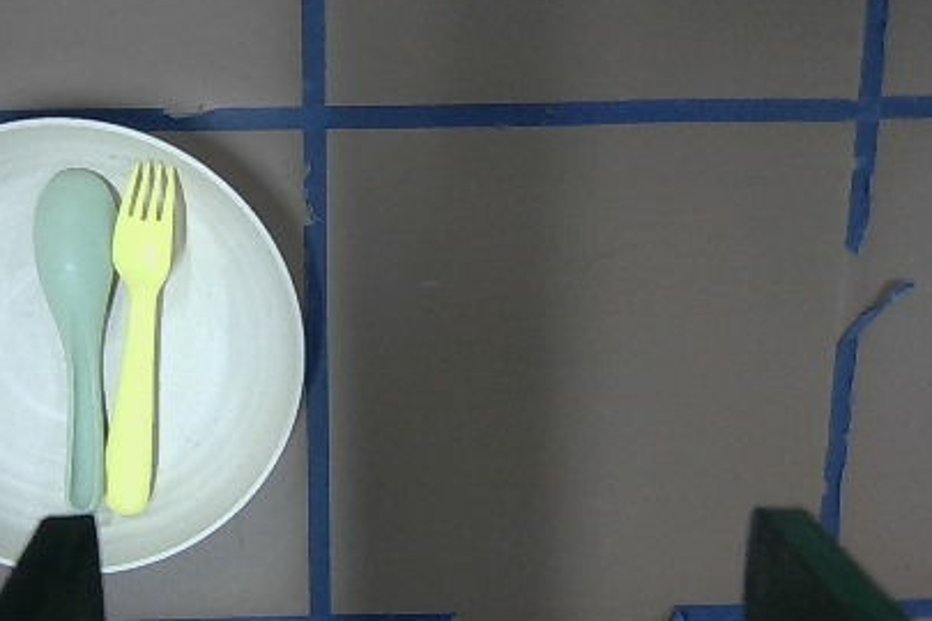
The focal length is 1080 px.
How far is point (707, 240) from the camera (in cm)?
47.2
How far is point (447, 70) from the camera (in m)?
0.454
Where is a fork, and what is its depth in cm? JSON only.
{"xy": [143, 244], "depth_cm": 45.0}
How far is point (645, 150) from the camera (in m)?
0.463
